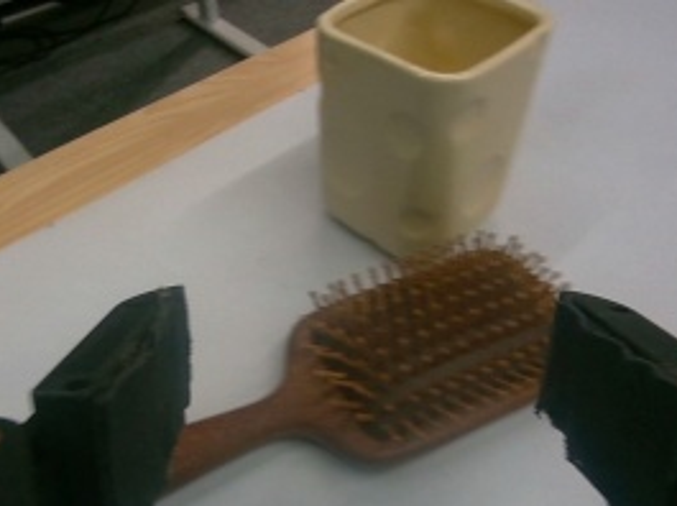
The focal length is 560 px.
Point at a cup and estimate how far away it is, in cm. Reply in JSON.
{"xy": [397, 67], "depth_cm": 21.9}
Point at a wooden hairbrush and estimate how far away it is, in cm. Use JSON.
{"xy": [417, 351], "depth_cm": 22.7}
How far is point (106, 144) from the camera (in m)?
0.405
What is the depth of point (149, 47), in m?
1.685
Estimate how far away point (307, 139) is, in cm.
36.8
